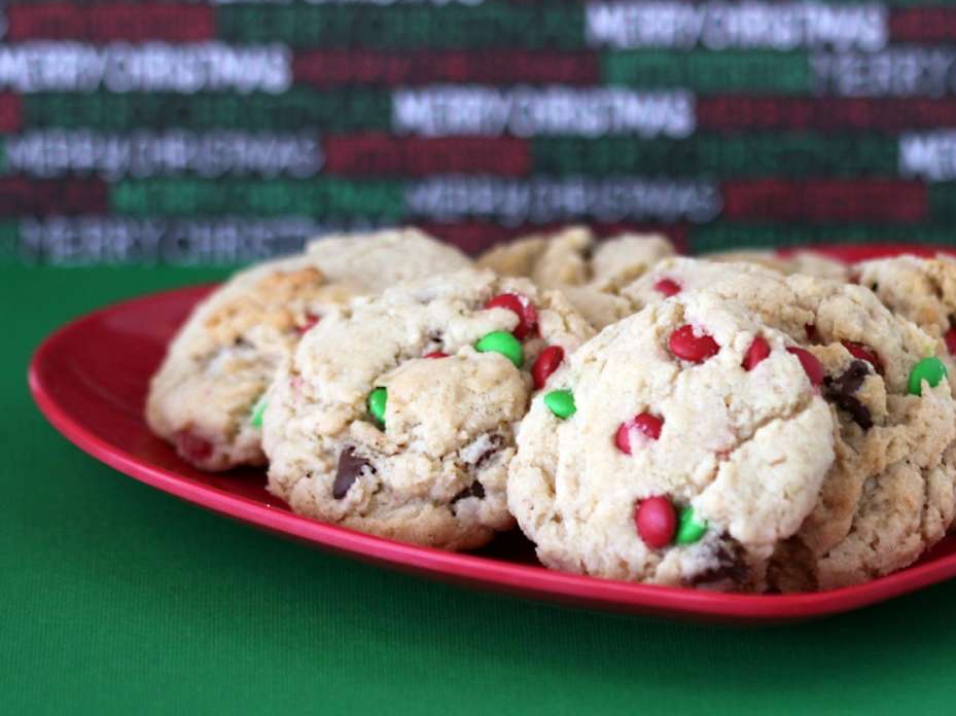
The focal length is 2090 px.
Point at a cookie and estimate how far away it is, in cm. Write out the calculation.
Location: (872, 419)
Opposite edges: (760, 265), (919, 555)
Size in the image = sqrt((919 - 760)^2 + (555 - 265)^2) = 331 px
Actual size: about 6.8 cm
Depth = focal length * actual size / size in the image = 2090 * 6.8 / 331 = 42.9 cm
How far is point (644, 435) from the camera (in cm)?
41.3
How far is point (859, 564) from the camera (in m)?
0.42
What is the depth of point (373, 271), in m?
0.53
